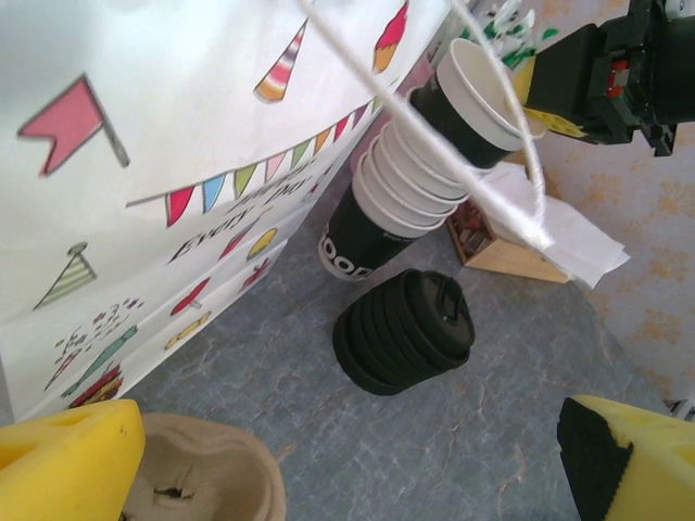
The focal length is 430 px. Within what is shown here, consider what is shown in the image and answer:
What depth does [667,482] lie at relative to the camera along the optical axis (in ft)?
0.20

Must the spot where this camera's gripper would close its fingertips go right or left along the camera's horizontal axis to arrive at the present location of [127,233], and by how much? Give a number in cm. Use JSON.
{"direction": "left", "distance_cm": 5.5}

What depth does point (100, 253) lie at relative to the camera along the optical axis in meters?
0.10

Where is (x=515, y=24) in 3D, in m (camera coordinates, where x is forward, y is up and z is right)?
(0.423, 0.237, 0.173)

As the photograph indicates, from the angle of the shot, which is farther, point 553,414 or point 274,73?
point 553,414

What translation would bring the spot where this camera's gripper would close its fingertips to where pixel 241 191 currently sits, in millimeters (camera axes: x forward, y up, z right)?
(48, 58, -34)

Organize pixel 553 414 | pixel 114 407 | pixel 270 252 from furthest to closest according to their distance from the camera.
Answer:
pixel 553 414
pixel 270 252
pixel 114 407

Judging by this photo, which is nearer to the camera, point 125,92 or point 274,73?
point 125,92

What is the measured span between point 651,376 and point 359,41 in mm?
735

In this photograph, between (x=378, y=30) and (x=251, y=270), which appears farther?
(x=251, y=270)

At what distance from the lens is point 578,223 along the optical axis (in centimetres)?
62.3

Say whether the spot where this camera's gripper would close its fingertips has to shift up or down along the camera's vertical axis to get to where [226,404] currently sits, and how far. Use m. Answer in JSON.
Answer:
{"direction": "down", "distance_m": 0.067}

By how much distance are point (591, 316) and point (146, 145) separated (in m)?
0.68

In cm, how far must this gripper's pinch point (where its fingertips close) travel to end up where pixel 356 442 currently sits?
26.5

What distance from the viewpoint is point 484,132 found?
0.27 meters

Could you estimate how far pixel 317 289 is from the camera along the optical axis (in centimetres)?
40.2

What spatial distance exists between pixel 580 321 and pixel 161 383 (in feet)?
1.81

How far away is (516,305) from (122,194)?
0.53 metres

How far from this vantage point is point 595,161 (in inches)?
26.24

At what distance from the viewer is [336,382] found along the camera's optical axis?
14.03 inches

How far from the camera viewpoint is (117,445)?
86 millimetres

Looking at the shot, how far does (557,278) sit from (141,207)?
62.3cm

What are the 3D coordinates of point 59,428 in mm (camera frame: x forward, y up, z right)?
(77, -30, -51)

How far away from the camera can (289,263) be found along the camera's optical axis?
0.40 metres

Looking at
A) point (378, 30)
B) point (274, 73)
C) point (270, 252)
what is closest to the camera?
point (274, 73)

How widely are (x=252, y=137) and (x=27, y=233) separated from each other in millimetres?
64

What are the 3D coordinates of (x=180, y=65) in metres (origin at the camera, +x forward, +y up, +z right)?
(0.086, 0.040, -0.033)
